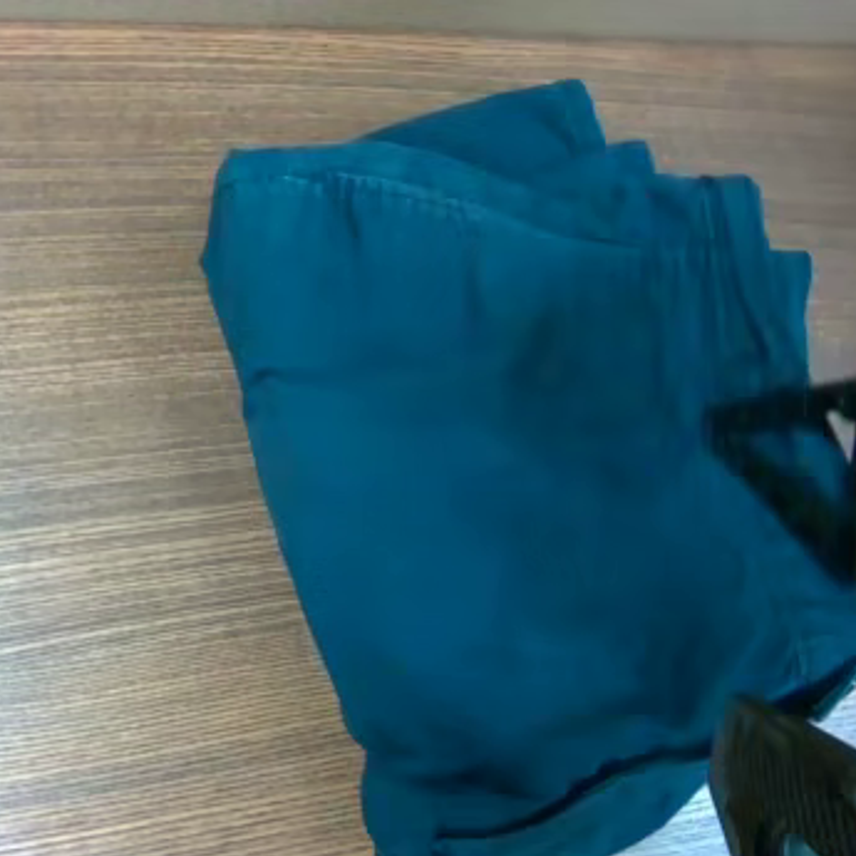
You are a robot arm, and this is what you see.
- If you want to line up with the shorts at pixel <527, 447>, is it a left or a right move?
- That's right.
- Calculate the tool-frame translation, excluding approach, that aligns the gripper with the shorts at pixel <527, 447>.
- You'd move 3.1 in to the right and 2.7 in down.
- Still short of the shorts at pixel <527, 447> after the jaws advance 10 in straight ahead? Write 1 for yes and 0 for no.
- 0
